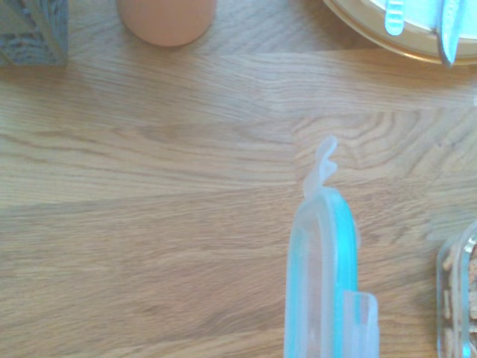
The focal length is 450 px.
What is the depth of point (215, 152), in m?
0.326
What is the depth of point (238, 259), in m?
0.318
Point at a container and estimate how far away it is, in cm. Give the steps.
Location: (165, 22)
Endpoints: (124, 23), (211, 23)
Size in pixels = 211 - 124 = 87 px
Real size ≈ 6.2 cm
Distance = focal length · real size / size in pixels = 450 · 6.2 / 87 = 32.1 cm
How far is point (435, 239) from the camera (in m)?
0.340
